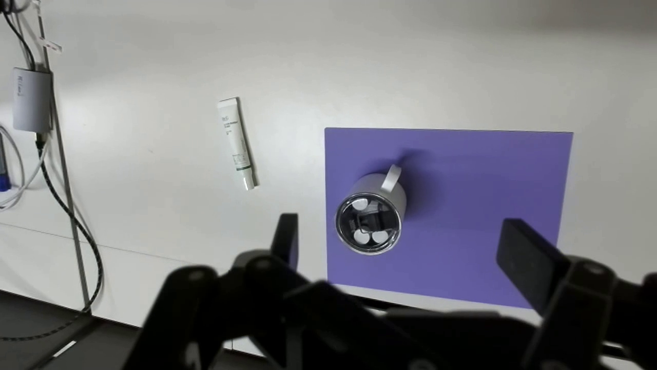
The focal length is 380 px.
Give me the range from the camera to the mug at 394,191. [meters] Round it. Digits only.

0.50

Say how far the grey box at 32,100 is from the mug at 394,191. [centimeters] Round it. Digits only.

64

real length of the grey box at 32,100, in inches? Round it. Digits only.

4

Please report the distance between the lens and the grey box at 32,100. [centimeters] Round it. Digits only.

65

